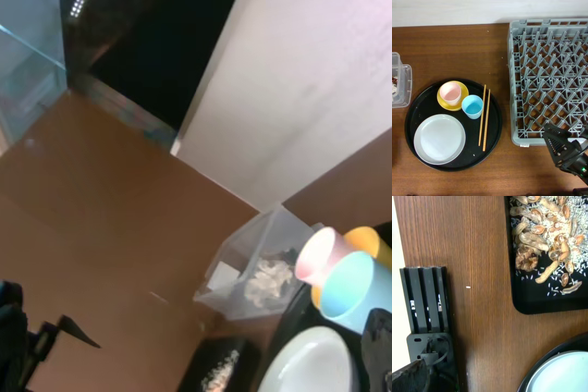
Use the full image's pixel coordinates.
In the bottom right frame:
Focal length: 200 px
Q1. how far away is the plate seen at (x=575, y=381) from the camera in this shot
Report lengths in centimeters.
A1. 36 centimetres.

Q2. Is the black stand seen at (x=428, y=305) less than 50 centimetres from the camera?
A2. Yes.

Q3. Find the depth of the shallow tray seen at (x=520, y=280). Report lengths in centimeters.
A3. 32 centimetres.

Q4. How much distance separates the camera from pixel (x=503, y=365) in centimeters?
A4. 37 centimetres.

